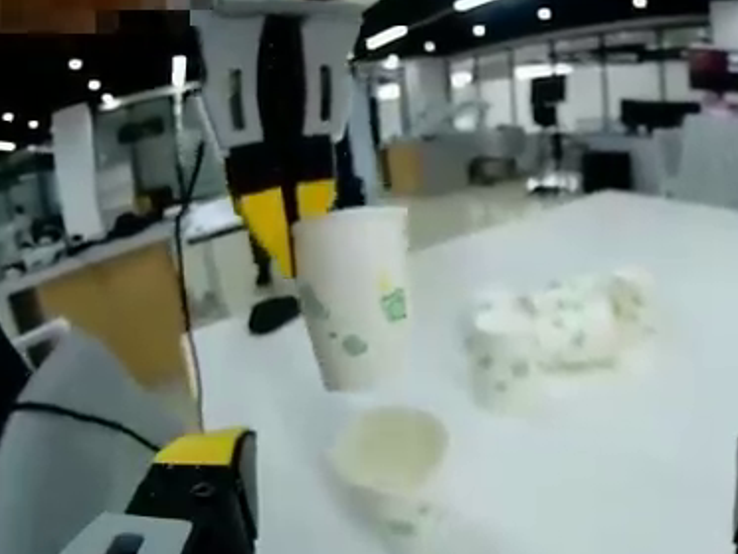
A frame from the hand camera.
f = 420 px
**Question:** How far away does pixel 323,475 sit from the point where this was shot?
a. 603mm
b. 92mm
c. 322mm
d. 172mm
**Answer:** c. 322mm

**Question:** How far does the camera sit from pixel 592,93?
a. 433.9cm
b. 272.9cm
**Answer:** a. 433.9cm

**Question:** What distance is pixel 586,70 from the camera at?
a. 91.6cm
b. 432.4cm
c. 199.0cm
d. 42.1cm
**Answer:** b. 432.4cm

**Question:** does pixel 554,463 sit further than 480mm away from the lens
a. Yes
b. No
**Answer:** b. No

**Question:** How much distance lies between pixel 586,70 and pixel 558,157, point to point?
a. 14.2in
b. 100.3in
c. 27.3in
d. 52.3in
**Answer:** d. 52.3in

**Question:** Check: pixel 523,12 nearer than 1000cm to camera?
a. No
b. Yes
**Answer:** b. Yes

